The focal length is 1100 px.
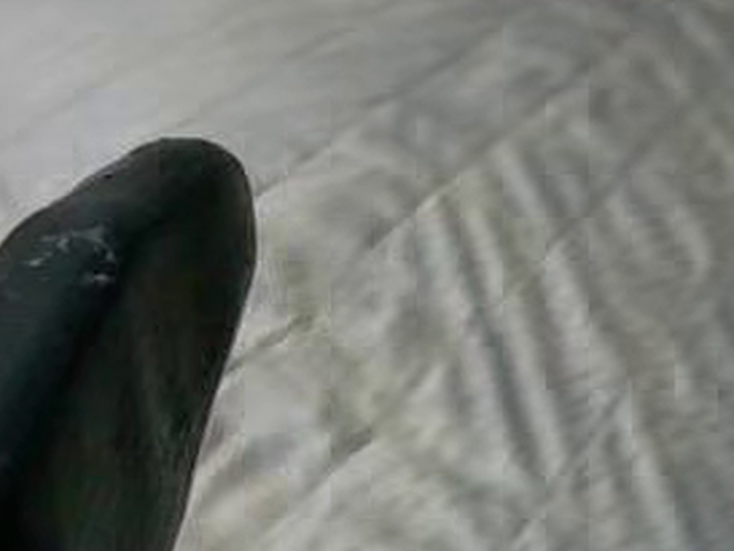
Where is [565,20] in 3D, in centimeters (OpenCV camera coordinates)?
(16.6, -21.4, 89.4)

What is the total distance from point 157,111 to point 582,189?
31.8 centimetres

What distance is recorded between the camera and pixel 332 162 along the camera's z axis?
757 mm

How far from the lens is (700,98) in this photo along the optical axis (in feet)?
2.616

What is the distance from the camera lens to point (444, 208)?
28.11 inches

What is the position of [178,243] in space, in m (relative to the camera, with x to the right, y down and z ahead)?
(-0.014, -0.003, 0.086)

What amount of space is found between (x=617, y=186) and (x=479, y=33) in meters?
0.227

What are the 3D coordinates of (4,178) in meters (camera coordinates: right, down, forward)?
(-0.241, -0.067, 0.768)

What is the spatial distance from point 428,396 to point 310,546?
104 millimetres

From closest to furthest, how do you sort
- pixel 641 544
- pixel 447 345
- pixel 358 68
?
pixel 641 544 → pixel 447 345 → pixel 358 68

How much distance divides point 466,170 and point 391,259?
104 mm

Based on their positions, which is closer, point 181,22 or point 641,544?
point 641,544

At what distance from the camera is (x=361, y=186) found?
737mm

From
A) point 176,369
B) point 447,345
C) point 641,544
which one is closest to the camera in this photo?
point 176,369

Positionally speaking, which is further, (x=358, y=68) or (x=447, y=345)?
(x=358, y=68)

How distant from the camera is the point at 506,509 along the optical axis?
0.537 metres

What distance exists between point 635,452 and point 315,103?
37.9cm

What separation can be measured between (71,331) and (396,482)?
494 millimetres

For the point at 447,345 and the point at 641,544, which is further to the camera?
the point at 447,345

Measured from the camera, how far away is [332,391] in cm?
60.3

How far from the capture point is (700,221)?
0.688 metres

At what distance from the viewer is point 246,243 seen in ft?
0.346

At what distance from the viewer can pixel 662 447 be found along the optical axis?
1.828ft
